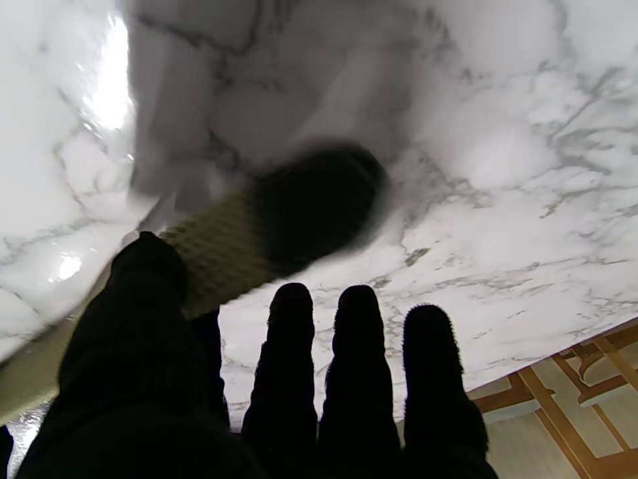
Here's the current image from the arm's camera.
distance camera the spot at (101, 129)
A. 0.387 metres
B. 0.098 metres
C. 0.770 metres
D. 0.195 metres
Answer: B
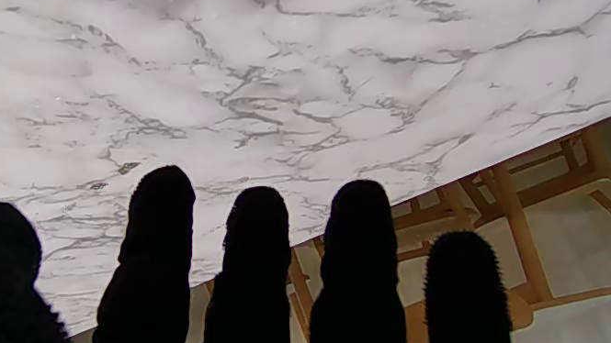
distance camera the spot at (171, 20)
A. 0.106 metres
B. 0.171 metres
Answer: B
